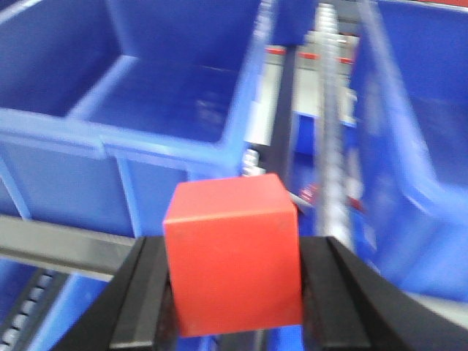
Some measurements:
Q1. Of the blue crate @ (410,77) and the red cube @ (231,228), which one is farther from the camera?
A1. It would be the blue crate.

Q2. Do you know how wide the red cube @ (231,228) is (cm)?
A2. 3.4 cm or so.

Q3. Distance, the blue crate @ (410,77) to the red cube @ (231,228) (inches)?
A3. Best guess: 27.9 in.

